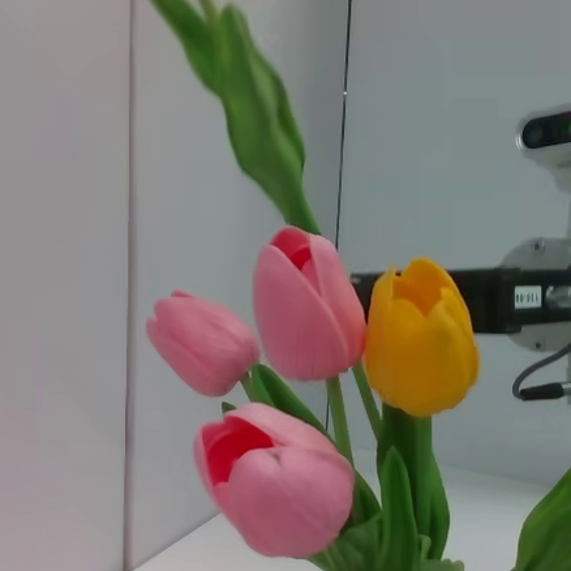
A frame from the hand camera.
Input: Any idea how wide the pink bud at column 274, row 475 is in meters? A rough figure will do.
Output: 0.04
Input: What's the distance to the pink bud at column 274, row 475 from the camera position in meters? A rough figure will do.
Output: 0.18
